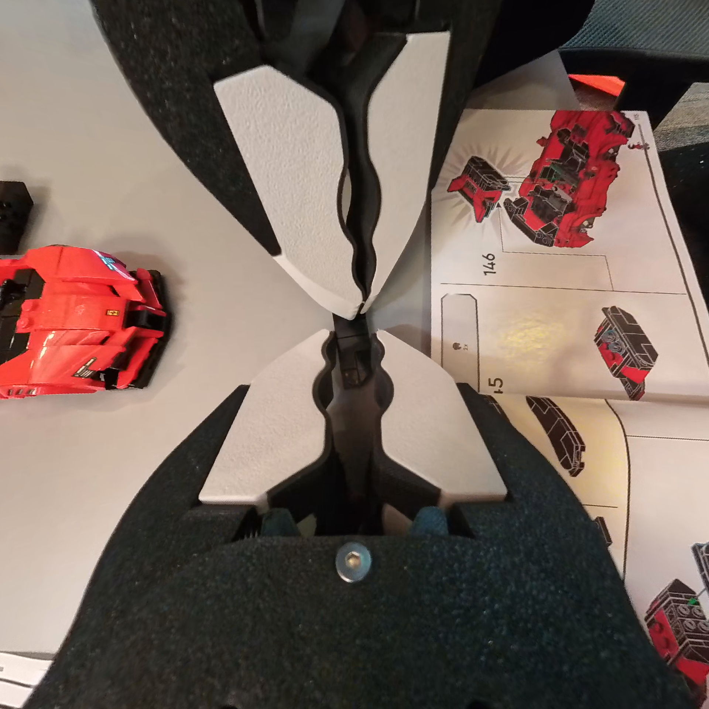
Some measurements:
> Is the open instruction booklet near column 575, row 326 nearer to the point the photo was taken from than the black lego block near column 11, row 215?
yes
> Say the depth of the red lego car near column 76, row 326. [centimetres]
Roughly 13.0 centimetres from the viewpoint.
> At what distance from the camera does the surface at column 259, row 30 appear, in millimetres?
60 millimetres, roughly.
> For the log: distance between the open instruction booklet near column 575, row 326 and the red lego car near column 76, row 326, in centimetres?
I'd say 22.6 centimetres.
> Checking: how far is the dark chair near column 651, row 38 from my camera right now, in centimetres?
23.4 centimetres.
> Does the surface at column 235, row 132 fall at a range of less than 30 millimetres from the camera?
no
